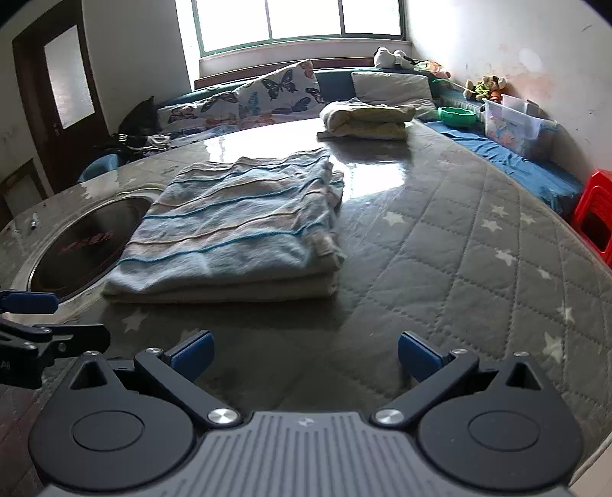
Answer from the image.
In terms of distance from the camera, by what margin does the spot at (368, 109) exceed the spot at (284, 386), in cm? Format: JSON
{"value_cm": 26.6}
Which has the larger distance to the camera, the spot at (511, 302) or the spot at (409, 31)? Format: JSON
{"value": "spot at (409, 31)"}
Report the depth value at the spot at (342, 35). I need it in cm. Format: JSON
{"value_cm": 212.6}
